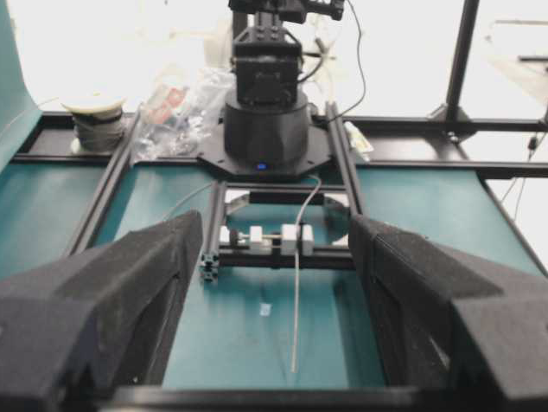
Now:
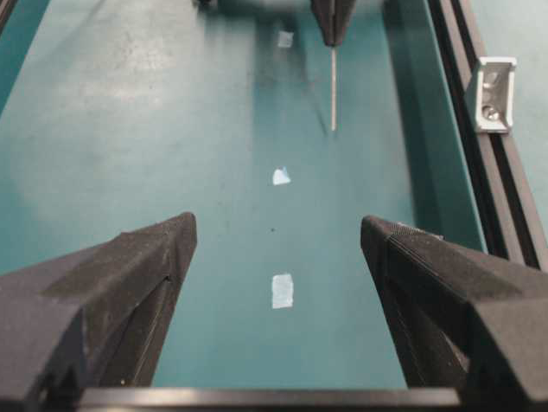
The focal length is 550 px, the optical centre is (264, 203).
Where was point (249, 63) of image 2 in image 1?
[238, 330]
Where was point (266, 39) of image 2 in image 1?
[250, 311]
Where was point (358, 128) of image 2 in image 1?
[315, 377]
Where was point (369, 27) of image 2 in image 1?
[321, 300]
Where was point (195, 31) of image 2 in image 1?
[200, 306]
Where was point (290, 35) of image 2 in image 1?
[267, 307]
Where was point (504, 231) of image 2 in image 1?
out of view
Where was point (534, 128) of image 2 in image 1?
hidden
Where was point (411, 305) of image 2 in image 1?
on the gripper
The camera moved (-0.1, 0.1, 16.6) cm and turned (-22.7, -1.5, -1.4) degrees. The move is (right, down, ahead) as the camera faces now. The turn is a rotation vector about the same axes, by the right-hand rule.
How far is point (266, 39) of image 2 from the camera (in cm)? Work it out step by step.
Same point in image 1: (250, 311)
Lens distortion: small
Corrected for the turn = (250, 311) rotated by (22.7, 1.5, 1.4) degrees = (265, 90)
Shift in y = 90 − 39 = 51 px
Pixels from centre = 90 − 203 = -113 px
Depth = (focal length × move down − pixels from centre × move ahead) ÷ shift = (550 × 0.1 − (-113) × 16.6) ÷ 51 = (55 − (-1875.8)) ÷ 51 = 1930.8 ÷ 51 = 37.9 cm
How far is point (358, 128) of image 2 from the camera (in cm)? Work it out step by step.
Same point in image 1: (315, 377)
Lens distortion: small
Corrected for the turn = (315, 377) rotated by (22.7, 1.5, 1.4) degrees = (326, 155)
Shift in x = 326 − 358 = -32 px
Pixels from centre = 326 − 264 = 62 px
Depth = (focal length × move right − pixels from centre × move ahead) ÷ shift = (550 × (-0.1) − 62 × 16.6) ÷ (-32) = (-55 − 1029.2) ÷ (-32) = -1084.2 ÷ (-32) = 33.9 cm
